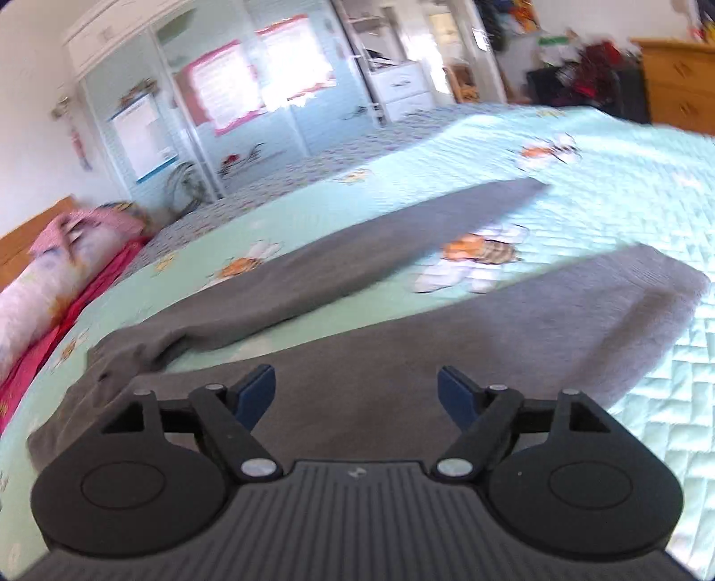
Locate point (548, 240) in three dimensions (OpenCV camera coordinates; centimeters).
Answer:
(17.4, -4.8, 26.9)

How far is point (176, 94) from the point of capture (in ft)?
5.83

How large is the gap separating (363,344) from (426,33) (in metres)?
3.29

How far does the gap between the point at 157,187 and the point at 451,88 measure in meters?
2.93

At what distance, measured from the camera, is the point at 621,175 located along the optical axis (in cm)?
31.1

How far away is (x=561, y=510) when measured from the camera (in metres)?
0.04

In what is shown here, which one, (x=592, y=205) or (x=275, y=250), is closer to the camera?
(x=592, y=205)

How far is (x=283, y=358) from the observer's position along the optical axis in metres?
0.26

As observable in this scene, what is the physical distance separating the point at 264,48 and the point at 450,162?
6.623 feet

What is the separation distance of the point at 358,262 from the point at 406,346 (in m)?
0.15

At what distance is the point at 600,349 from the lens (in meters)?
0.15

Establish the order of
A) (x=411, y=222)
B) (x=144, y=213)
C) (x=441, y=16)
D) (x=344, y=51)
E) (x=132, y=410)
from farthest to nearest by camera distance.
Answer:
(x=441, y=16) > (x=344, y=51) > (x=144, y=213) > (x=411, y=222) > (x=132, y=410)

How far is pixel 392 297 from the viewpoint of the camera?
287 mm

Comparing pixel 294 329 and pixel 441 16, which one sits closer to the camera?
pixel 294 329

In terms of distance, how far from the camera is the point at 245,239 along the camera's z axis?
2.110ft

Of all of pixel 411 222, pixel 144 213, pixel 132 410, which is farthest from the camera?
pixel 144 213

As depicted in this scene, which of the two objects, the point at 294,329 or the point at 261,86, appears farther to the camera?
the point at 261,86

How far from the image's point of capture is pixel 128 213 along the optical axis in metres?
1.24

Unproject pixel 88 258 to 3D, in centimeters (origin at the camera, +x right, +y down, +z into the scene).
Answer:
(-103.5, -13.1, 95.6)

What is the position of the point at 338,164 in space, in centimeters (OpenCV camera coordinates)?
(-6.5, -39.5, 96.9)

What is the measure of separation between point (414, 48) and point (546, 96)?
1743 mm

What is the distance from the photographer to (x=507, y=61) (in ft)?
6.50

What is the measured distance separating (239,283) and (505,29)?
2.78 metres
